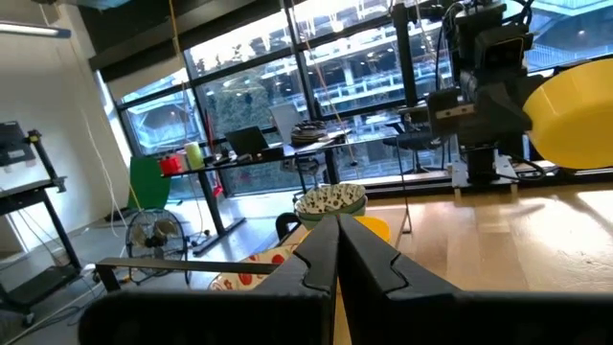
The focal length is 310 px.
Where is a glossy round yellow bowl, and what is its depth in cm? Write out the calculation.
Position in the image: (569, 104)
Endpoints: (567, 70), (567, 167)
Apparent size = 167 - 70 = 97 px
Actual size ≈ 10.5 cm
Distance = focal length × actual size / apparent size = 310 × 10.5 / 97 = 33.6 cm
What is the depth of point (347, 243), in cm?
8.3
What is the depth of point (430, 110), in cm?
44.0
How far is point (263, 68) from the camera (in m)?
3.460
